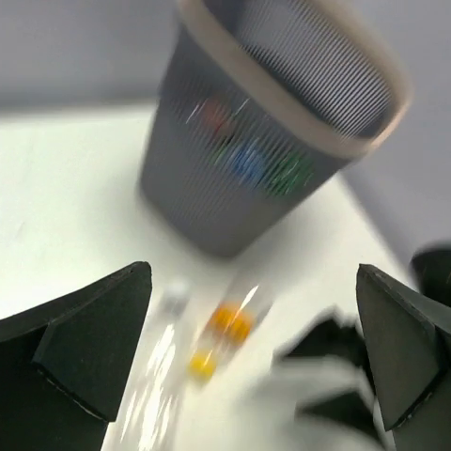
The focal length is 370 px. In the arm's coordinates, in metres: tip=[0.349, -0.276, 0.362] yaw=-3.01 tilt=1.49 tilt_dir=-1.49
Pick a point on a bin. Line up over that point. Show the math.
Bin: at (256, 152)
Where the gripper would land: (110, 398)
Gap right in the image ≈ 0.056 m
Gap up in the image ≈ 0.195 m
Image right, in the arm's axes = (cos(yaw), sin(yaw)) = (cos(-3.01), sin(-3.01)) = (-0.991, -0.131)
Image up, in the arm's axes = (-sin(yaw), cos(yaw)) = (0.131, -0.991)
Move = gap right * image right + gap up * image up = 0.056 * (-0.991, -0.131) + 0.195 * (0.131, -0.991) = (-0.030, -0.201) m
Goal = tip + move = (0.349, -0.276) + (-0.030, -0.201) = (0.319, -0.477) m
Distance to move = sqrt((-0.030)^2 + (-0.201)^2) = 0.203 m
Lined up to begin with (within 0.02 m)? 0.203 >= 0.02, so no
